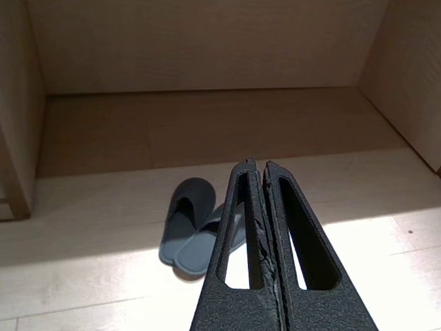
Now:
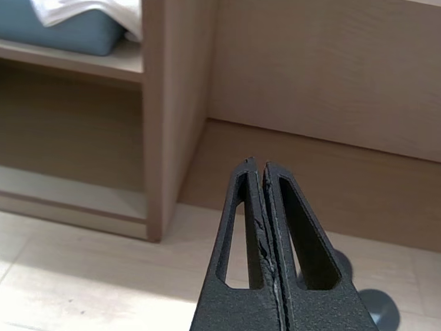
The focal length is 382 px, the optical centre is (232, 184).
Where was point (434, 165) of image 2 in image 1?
[266, 92]
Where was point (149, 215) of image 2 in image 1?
[9, 194]
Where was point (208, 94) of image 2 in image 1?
[40, 69]
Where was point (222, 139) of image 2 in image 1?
[69, 112]
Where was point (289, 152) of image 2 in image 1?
[138, 108]
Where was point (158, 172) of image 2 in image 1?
[1, 143]
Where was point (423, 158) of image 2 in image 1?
[255, 89]
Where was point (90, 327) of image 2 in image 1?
out of view
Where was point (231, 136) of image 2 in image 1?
[77, 107]
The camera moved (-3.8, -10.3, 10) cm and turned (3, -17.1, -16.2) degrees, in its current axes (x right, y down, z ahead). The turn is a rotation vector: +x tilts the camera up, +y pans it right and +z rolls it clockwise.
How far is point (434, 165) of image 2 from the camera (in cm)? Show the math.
Match in image 1: (266, 92)
Lens distortion: small
Corrected for the turn = (266, 92) rotated by (-3, 17.1, 16.2) degrees = (409, 137)
Disparity in y = 137 - 165 = -28 px
Pixels from centre = 137 - 184 = -47 px
Depth = (focal length * move down - pixels from centre * move ahead) / disparity = (382 * (-10.3) - (-47) * 10) / (-28) = (-3934.6 - (-470)) / (-28) = -3464.6 / (-28) = 123.7 cm
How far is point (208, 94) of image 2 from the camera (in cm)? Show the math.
Match in image 1: (40, 69)
Lens distortion: small
Corrected for the turn = (40, 69) rotated by (-3, 17.1, 16.2) degrees = (200, 70)
Disparity in y = 70 - 94 = -24 px
Pixels from centre = 70 - 184 = -114 px
Depth = (focal length * move down - pixels from centre * move ahead) / disparity = (382 * (-10.3) - (-114) * 10) / (-24) = (-3934.6 - (-1140)) / (-24) = -2794.6 / (-24) = 116.4 cm
